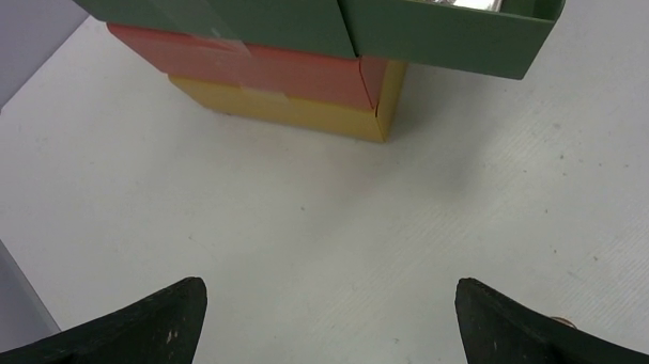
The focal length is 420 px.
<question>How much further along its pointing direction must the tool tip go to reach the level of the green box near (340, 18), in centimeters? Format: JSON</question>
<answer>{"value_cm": 14.4}</answer>
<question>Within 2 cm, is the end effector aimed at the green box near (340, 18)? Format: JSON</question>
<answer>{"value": false}</answer>
